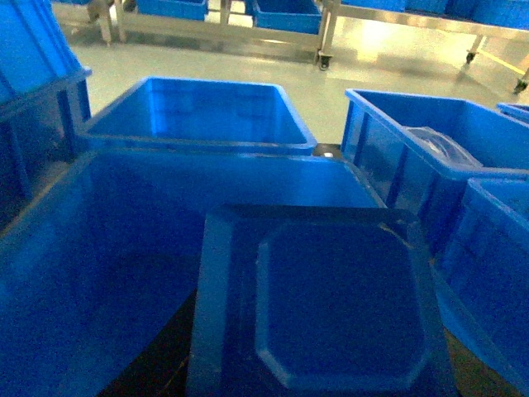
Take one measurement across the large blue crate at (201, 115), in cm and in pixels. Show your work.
Physical size ≈ 31.9 cm
Edges: (98, 113), (300, 117)
Apparent size = √((300 − 98)² + (117 − 113)²) = 202 px
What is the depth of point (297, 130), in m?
0.532
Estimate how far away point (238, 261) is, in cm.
6.3
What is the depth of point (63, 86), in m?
0.617
